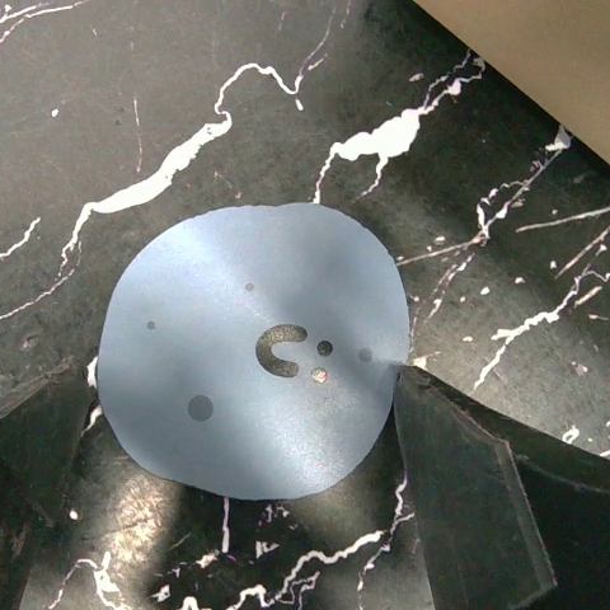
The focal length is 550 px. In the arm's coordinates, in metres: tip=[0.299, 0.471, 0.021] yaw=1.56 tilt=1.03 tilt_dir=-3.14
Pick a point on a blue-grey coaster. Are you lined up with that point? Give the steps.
Blue-grey coaster: at (253, 350)
Going straight down, the gripper lands at: (237, 376)
Gap right in the picture ≈ 0.004 m
Gap up in the picture ≈ 0.008 m
Picture right, in the arm's axes = (cos(yaw), sin(yaw)) = (cos(1.56), sin(1.56)) = (0.011, 1.000)
Picture up, in the arm's axes = (-sin(yaw), cos(yaw)) = (-1.000, 0.011)
Move = gap right * picture right + gap up * picture up = 0.004 * (0.011, 1.000) + 0.008 * (-1.000, 0.011) = (-0.008, 0.004) m
New position = tip + move = (0.299, 0.471) + (-0.008, 0.004) = (0.291, 0.475) m
Length of the move = sqrt((-0.008)^2 + 0.004^2) = 0.009 m
Lined up (within 0.02 m)? 0.009 < 0.02, so yes
